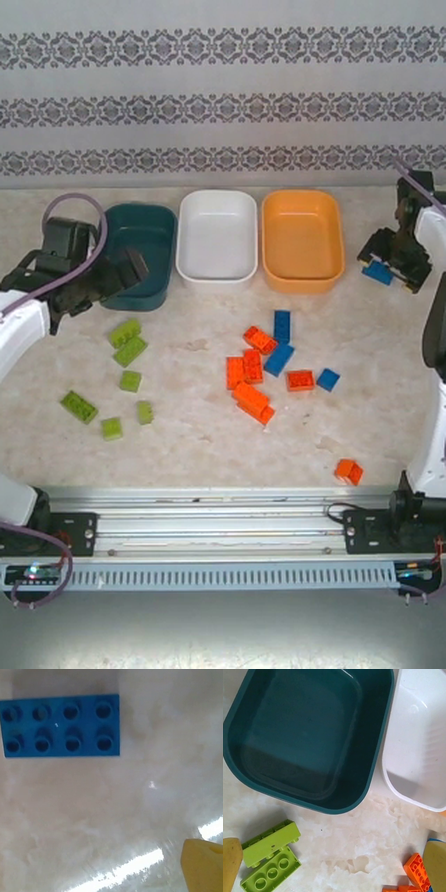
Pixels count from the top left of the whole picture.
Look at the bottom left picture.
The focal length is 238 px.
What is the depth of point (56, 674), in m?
0.13
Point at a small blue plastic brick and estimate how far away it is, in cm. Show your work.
Position in the image: (59, 726)
Edges: (0, 728), (119, 724)
Size in the image = sqrt((119 - 0)^2 + (728 - 724)^2) = 119 px
Real size ≈ 6.2 cm
Depth = focal length * real size / size in the image = 238 * 6.2 / 119 = 12.4 cm
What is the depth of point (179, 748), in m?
0.14
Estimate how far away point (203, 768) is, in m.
0.14
